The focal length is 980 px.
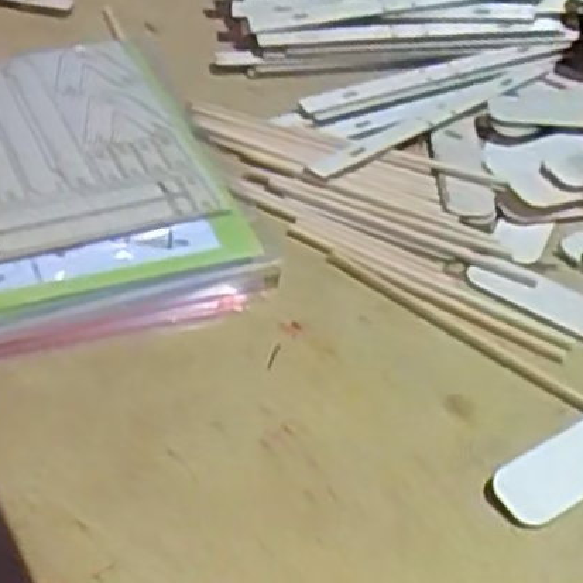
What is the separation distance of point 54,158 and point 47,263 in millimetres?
76

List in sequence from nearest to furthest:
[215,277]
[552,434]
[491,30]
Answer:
[552,434] < [215,277] < [491,30]

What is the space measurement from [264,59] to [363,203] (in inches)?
6.07

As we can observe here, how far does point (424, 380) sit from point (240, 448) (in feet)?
0.293

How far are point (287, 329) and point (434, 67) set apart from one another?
0.250m

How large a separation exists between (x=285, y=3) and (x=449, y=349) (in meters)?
0.295

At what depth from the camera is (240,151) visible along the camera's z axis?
54.4cm

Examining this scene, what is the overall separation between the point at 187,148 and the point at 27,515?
0.233m

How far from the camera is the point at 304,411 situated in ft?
1.363

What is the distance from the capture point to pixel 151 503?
37.4 cm

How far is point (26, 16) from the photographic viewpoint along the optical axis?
0.656 metres

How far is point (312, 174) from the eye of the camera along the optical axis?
52.6 cm

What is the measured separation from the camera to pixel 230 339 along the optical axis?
44.3 centimetres

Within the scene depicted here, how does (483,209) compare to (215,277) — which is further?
(483,209)

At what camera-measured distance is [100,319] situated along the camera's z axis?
440mm

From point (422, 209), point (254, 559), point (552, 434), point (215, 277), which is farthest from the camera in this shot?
point (422, 209)

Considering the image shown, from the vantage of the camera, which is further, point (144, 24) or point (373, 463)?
point (144, 24)

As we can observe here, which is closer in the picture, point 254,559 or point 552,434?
point 254,559

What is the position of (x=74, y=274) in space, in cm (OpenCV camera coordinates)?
(-10.2, -0.8, 45.7)

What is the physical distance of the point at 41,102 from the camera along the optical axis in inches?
21.54

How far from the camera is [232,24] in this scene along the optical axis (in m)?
0.641

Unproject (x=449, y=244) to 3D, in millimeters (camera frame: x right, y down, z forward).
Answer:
(80, -23, 497)

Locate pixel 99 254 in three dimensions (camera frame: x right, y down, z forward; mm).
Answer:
(-91, -17, 463)
